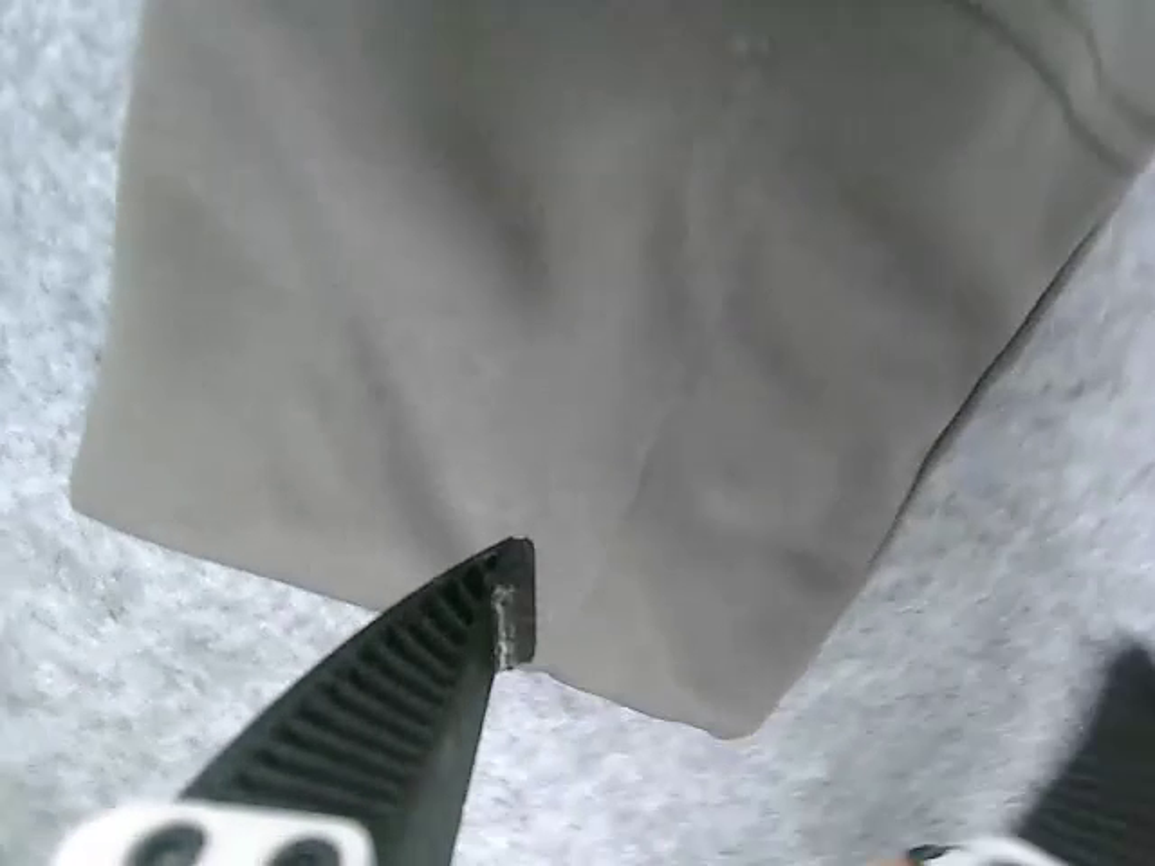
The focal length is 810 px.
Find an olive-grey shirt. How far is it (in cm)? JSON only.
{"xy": [578, 291], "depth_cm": 16.2}
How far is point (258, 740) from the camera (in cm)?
8.5
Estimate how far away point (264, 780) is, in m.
0.081
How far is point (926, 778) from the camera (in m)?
0.235
